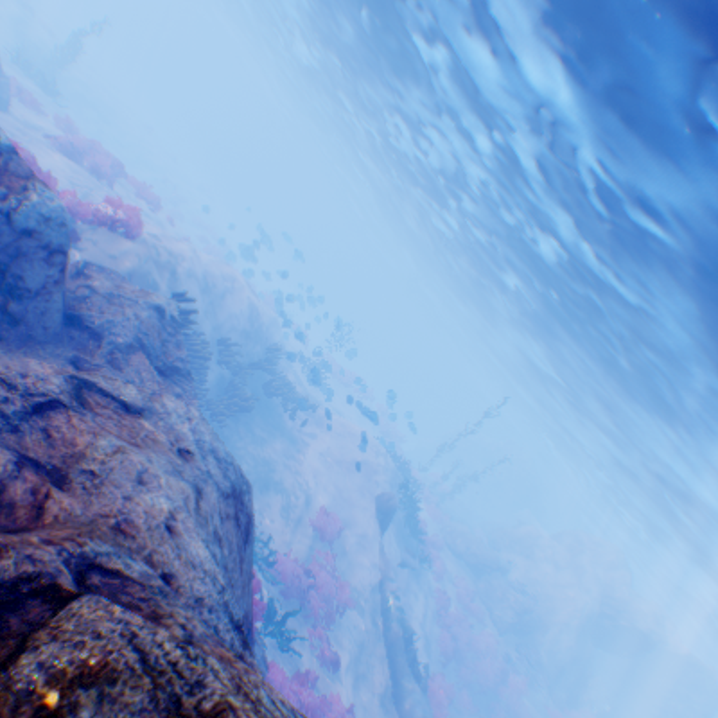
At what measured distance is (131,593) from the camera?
281 centimetres

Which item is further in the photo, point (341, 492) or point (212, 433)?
point (341, 492)

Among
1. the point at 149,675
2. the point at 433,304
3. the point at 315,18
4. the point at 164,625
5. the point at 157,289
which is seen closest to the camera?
the point at 149,675

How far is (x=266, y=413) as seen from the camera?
70.5 ft

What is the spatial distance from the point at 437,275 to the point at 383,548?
33.3m

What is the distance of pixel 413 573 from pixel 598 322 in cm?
1208

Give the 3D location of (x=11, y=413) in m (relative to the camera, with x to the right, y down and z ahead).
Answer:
(-2.62, 0.42, 4.15)

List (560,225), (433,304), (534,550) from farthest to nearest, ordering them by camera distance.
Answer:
1. (433,304)
2. (534,550)
3. (560,225)

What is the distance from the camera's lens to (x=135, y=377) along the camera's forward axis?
298 inches

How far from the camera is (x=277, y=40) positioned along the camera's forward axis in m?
42.9

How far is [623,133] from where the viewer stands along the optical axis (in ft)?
40.9

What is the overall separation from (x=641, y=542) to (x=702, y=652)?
26129mm

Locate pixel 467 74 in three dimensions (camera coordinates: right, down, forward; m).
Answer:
(3.06, -8.12, 17.39)

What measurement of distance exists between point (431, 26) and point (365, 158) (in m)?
26.5

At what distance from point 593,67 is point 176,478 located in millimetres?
11516

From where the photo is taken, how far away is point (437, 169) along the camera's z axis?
27399 millimetres

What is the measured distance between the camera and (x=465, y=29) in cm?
1564

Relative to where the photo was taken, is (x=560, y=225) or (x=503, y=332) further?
(x=503, y=332)

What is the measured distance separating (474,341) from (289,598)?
4604cm

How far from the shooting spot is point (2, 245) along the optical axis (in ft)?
21.8

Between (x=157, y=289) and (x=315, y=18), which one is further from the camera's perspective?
(x=315, y=18)

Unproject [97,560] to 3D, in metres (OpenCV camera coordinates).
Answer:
(-1.39, 1.08, 2.91)

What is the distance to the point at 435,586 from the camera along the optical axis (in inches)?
999
